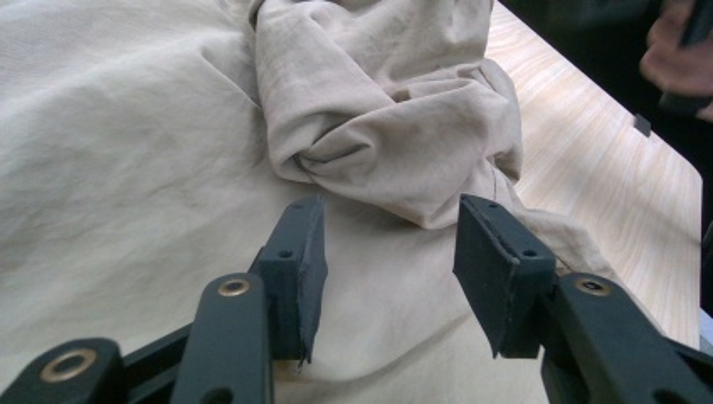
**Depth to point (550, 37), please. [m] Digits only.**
0.51

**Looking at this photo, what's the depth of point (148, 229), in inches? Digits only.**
5

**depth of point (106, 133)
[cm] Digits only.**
11

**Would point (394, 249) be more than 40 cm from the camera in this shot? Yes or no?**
No

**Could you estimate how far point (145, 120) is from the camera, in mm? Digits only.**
120

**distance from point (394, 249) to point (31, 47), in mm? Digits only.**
148

